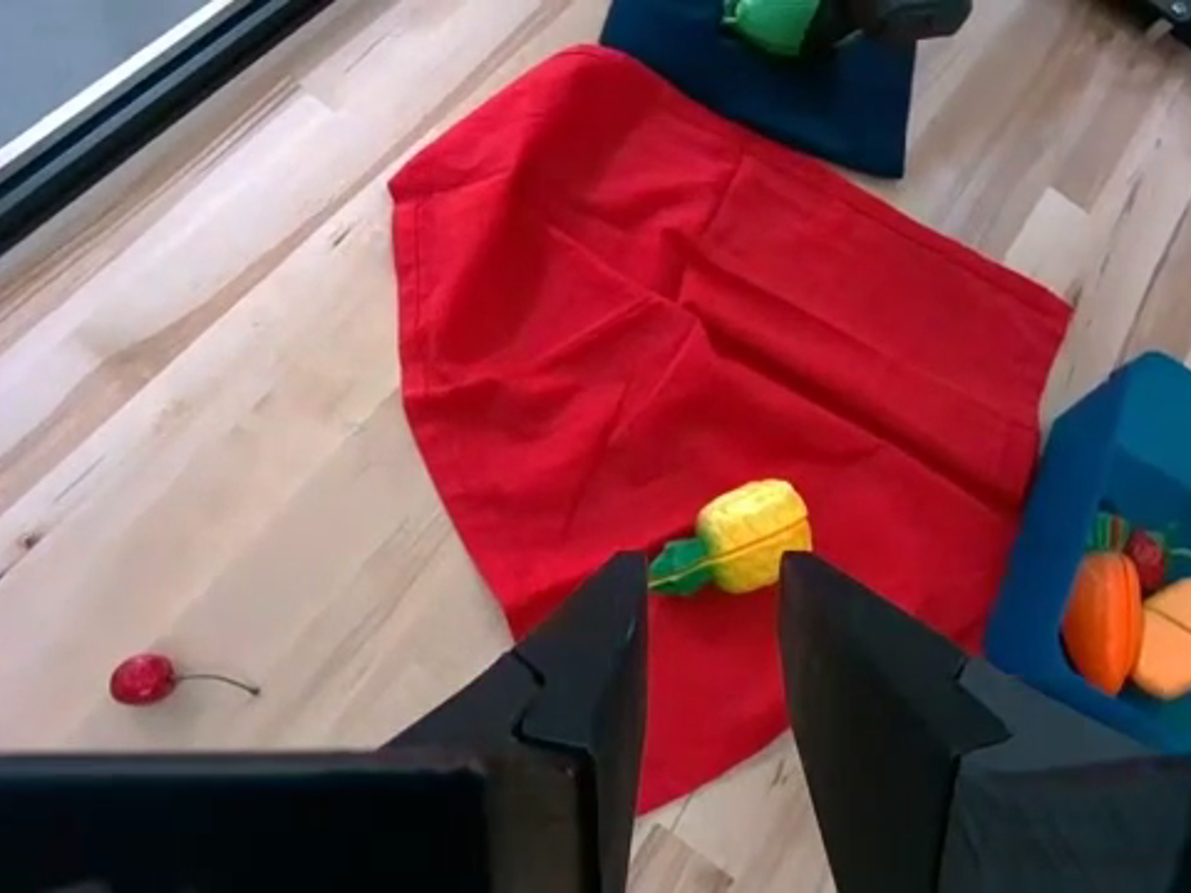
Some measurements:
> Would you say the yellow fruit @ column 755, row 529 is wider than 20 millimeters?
Yes.
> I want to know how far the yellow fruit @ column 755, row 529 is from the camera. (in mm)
369 millimeters.
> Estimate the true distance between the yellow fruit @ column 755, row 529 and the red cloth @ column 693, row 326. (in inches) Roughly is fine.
5 inches.
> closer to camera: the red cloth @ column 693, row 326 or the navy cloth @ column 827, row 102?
The red cloth.
